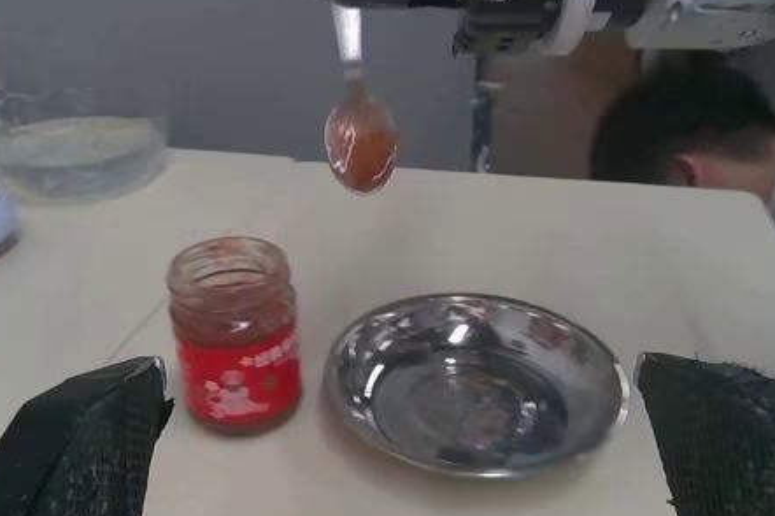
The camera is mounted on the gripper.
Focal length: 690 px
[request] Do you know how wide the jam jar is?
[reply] approx. 5.3 cm
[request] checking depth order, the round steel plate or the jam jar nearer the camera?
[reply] the jam jar
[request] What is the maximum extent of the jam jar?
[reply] approx. 9.1 cm
